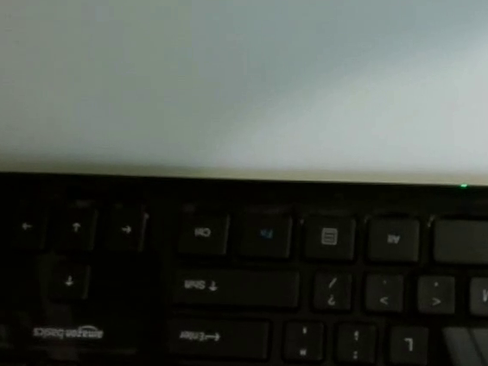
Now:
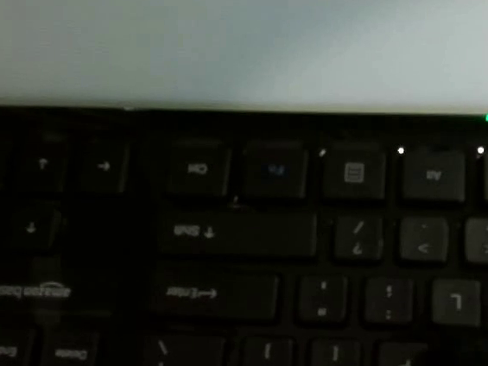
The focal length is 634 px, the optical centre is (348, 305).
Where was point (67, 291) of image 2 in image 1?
[100, 333]
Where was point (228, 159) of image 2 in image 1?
[227, 224]
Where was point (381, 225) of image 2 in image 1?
[350, 281]
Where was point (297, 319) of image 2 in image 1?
[284, 358]
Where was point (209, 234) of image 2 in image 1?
[213, 287]
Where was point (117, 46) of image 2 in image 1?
[133, 118]
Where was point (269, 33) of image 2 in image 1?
[260, 107]
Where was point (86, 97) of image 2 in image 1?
[108, 163]
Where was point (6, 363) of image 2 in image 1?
out of view
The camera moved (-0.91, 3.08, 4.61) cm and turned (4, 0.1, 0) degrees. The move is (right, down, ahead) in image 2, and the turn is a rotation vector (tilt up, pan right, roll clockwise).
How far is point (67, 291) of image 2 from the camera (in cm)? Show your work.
Same point in image 1: (100, 333)
Lens distortion: small
Without the rotation = (100, 333) rotated by (-4, -0.1, 0) degrees = (97, 378)
Shift in y = 378 − 291 = 87 px
Pixels from centre = 378 − 305 = 73 px
Depth = (focal length × move down − pixels from centre × move ahead) ÷ shift = (634 × 3.08 − 73 × 4.61) ÷ 87 = (1952.72 − 336.53) ÷ 87 = 1616.19 ÷ 87 = 18.6 cm
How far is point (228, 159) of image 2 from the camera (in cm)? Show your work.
Same point in image 1: (227, 224)
Lens distortion: small
Without the rotation = (227, 224) rotated by (-4, -0.1, 0) degrees = (227, 269)
Shift in y = 269 − 159 = 110 px
Pixels from centre = 269 − 305 = -36 px
Depth = (focal length × move down − pixels from centre × move ahead) ÷ shift = (634 × 3.08 − (-36) × 4.61) ÷ 110 = (1952.72 − (-165.96)) ÷ 110 = 2118.68 ÷ 110 = 19.3 cm
